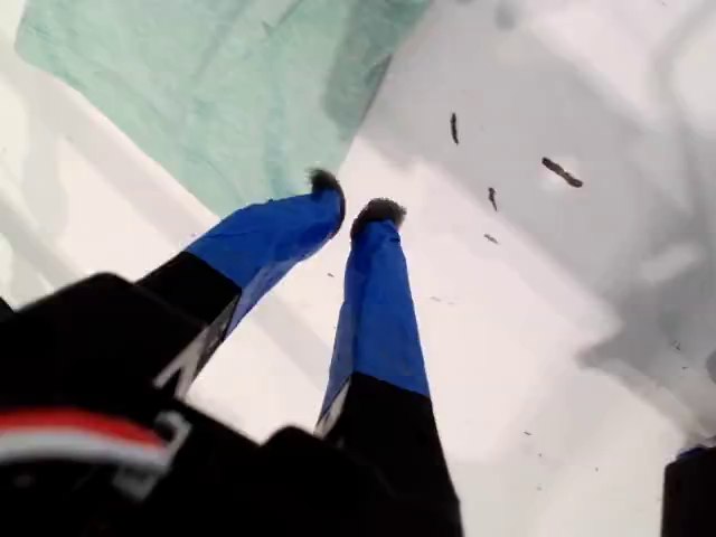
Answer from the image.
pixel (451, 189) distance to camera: 0.21 m
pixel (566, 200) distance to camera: 0.19 m
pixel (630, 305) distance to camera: 0.19 m
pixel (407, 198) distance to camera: 0.22 m
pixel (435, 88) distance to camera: 0.19 m
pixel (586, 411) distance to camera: 0.22 m
